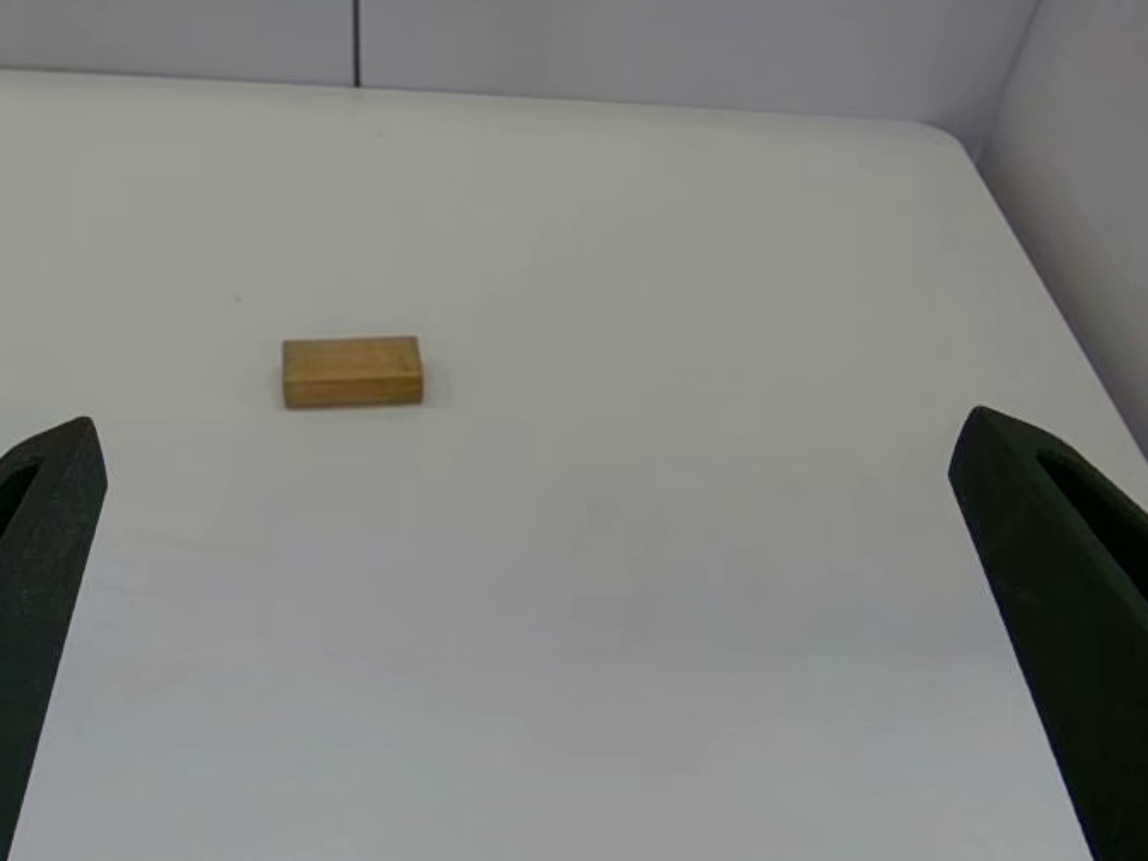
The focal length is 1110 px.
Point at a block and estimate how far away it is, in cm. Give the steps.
Location: (340, 371)
Endpoints: (284, 374), (421, 369)
Apparent span = sqrt((421 - 284)^2 + (374 - 369)^2) = 137 px
Physical span ≈ 5.6 cm
Distance from the camera = focal length * physical span / apparent span = 1110 * 5.6 / 137 = 45.4 cm
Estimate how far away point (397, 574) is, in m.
0.39
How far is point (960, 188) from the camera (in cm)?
59.3
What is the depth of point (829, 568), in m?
0.39
